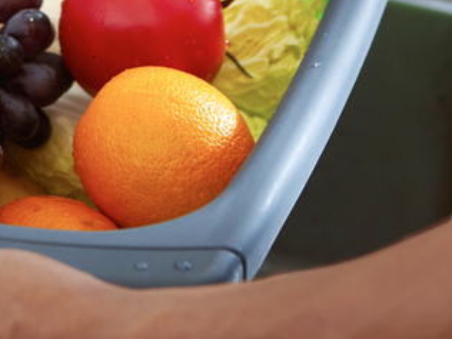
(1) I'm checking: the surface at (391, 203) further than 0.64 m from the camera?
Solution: yes
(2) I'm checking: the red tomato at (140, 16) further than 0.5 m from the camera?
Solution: yes
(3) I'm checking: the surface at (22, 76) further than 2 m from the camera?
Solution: no
